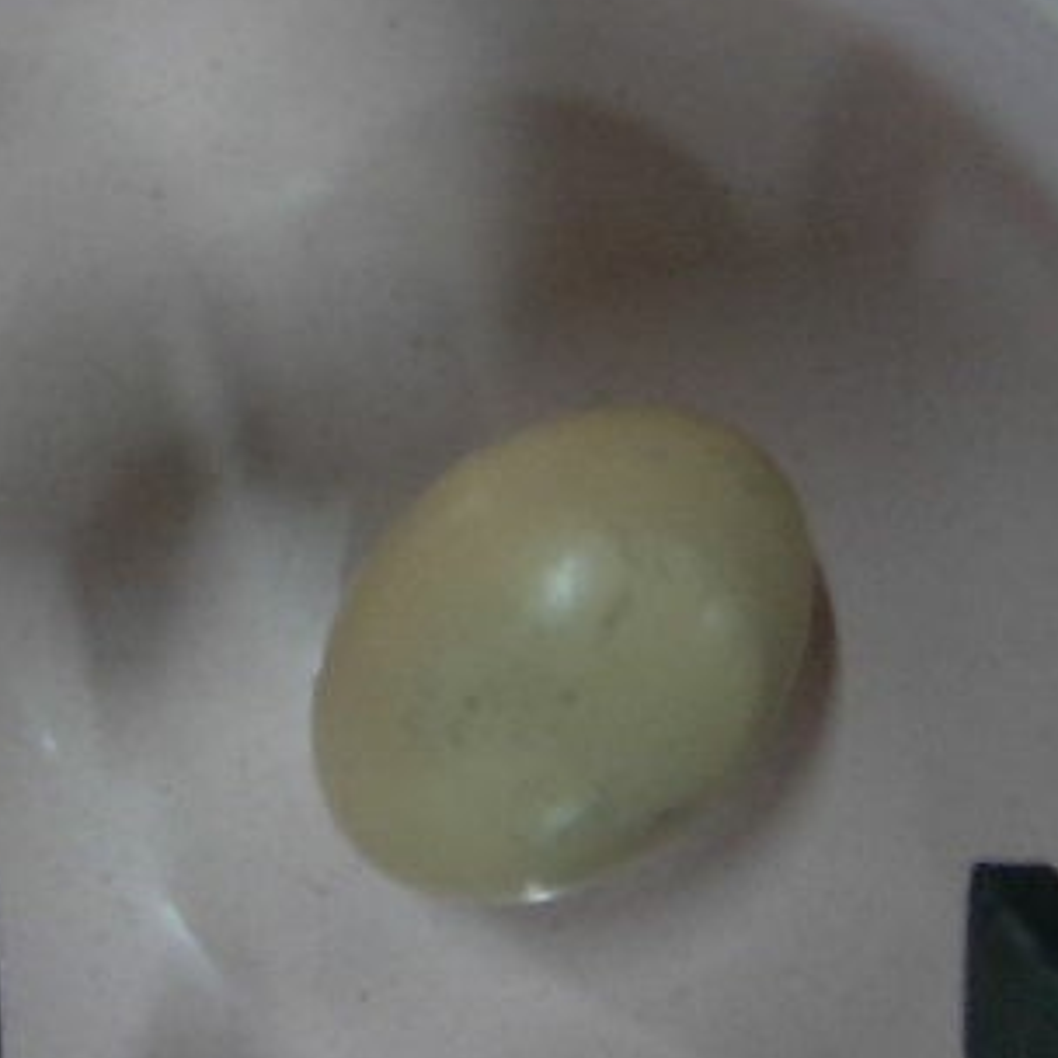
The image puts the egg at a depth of 0.150m.
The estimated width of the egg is 0.054m.
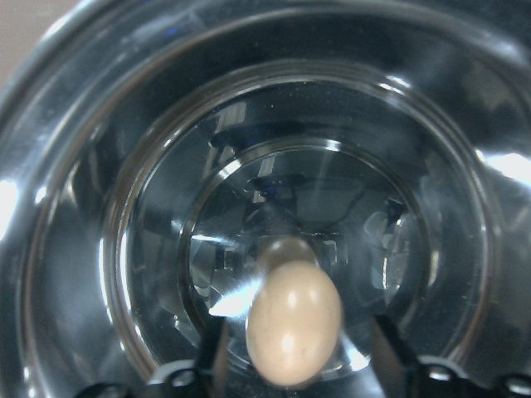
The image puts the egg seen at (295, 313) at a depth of 0.153m.
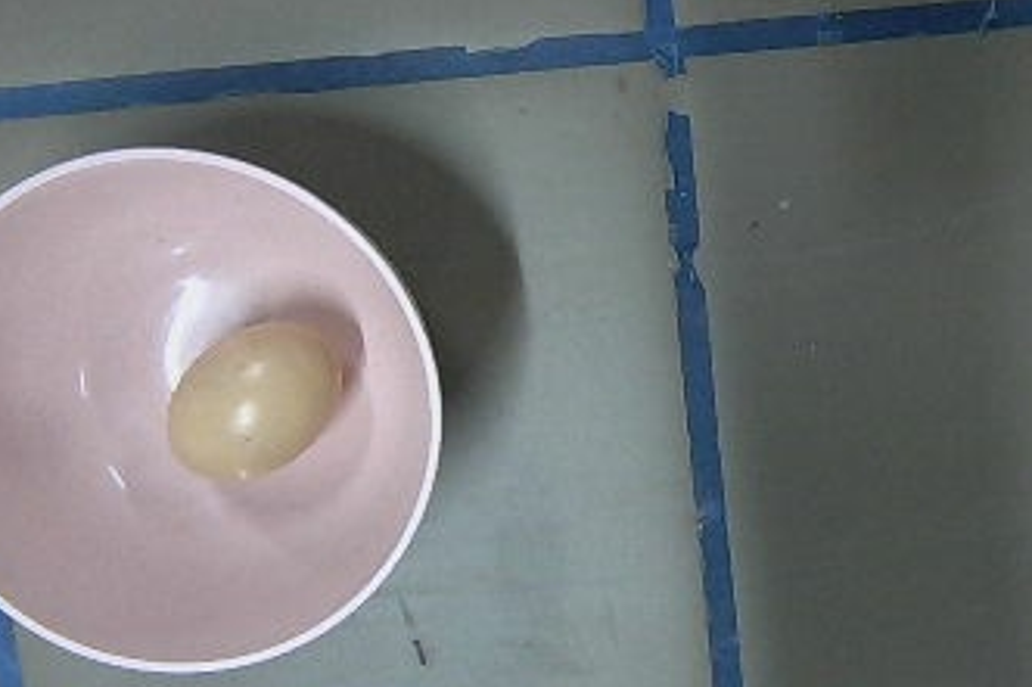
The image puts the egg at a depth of 0.427m.
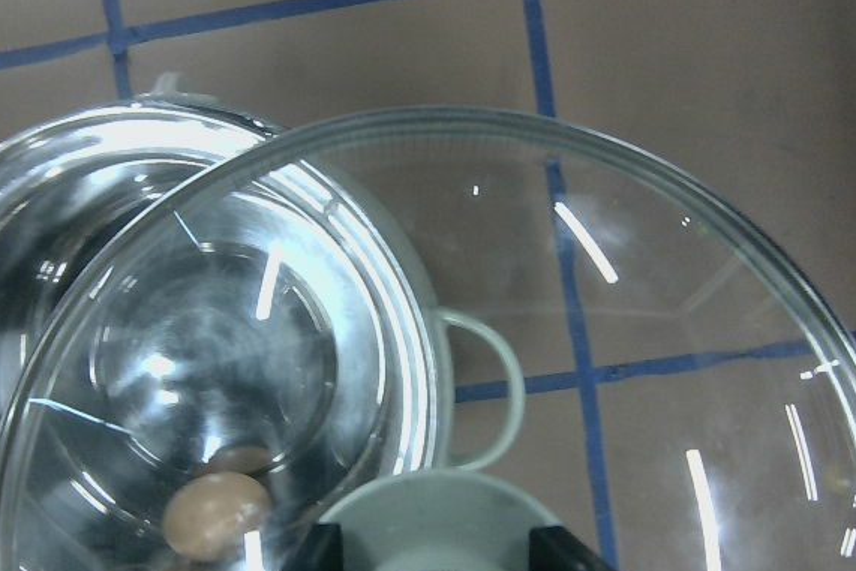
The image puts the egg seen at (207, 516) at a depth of 0.319m.
